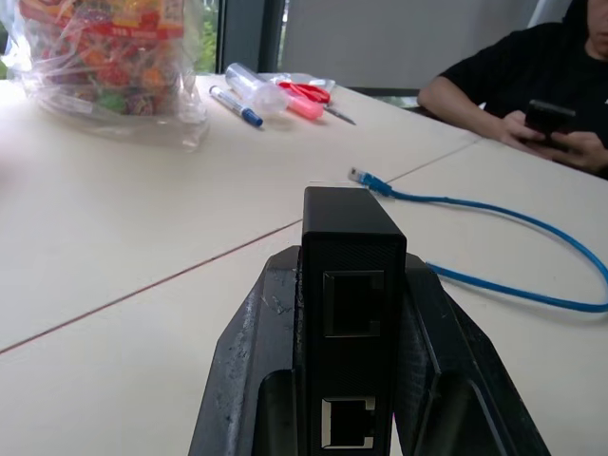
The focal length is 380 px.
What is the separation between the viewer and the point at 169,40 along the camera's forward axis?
12.52 inches

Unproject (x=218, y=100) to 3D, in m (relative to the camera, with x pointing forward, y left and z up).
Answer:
(0.438, 0.098, 0.153)

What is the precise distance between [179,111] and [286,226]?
18.0cm

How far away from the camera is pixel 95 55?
0.284 meters

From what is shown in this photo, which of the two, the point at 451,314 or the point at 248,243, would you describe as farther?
the point at 248,243

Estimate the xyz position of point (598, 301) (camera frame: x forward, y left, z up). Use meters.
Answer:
(0.234, -0.188, -0.045)

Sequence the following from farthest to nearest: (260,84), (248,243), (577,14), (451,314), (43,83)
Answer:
(577,14) → (260,84) → (43,83) → (248,243) → (451,314)

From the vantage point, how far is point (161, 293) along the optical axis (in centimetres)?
17.5

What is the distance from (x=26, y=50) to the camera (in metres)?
0.275

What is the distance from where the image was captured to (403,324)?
0.236 ft

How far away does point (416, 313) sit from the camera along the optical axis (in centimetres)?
6.8

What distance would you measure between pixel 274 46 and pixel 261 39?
0.095ft

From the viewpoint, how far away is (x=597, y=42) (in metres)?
0.765

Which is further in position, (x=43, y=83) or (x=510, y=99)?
(x=510, y=99)

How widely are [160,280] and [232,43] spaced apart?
2.381ft

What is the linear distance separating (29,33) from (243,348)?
326mm

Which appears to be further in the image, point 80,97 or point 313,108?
point 313,108

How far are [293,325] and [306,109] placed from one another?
0.430 metres

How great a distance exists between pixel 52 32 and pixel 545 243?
0.404 metres

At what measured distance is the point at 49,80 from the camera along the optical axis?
0.283 meters

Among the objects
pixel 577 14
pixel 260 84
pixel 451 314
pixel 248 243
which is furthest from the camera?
pixel 577 14

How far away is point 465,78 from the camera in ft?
2.884

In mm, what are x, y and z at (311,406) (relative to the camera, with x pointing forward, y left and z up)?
(76, -2, -36)
